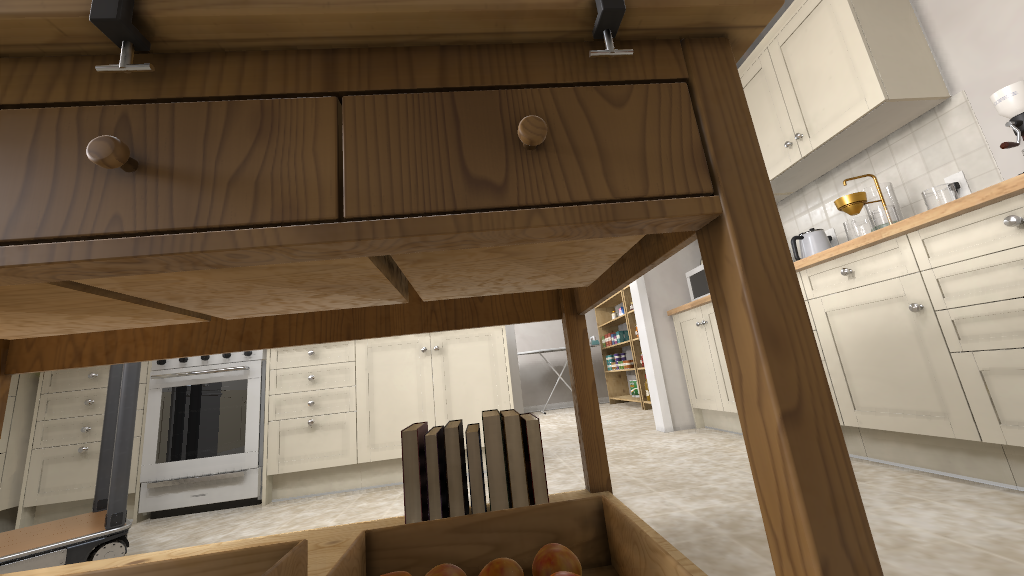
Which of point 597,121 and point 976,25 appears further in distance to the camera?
point 976,25

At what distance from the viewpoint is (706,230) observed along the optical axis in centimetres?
42.7

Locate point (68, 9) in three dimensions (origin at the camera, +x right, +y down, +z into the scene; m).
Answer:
(-0.394, -0.247, 0.346)

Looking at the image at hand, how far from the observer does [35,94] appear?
1.210 ft

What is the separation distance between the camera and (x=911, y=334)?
1.436 metres

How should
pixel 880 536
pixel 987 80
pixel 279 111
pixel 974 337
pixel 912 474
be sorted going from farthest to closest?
pixel 987 80 > pixel 912 474 > pixel 974 337 > pixel 880 536 > pixel 279 111

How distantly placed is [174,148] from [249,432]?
2330 mm

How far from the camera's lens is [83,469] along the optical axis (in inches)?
82.44

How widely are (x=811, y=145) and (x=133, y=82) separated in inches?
103.02

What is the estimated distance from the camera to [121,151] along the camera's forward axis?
13.22 inches

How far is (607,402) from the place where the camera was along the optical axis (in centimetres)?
596.4

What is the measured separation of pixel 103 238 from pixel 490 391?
2124mm

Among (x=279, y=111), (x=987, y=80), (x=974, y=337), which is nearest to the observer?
(x=279, y=111)

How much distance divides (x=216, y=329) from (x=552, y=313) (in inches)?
37.49

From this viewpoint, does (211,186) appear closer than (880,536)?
Yes

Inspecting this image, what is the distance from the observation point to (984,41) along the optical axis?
5.212 ft

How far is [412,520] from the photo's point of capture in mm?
845

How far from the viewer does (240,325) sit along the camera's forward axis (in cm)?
109.6

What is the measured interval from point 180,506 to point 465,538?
235.2 cm

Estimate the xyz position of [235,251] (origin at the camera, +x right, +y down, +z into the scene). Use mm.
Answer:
(-250, -33, 352)

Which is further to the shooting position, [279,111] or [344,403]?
[344,403]

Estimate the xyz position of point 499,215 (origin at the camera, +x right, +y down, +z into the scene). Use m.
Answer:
(-0.012, -0.070, 0.376)

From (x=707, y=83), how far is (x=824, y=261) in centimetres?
177.2
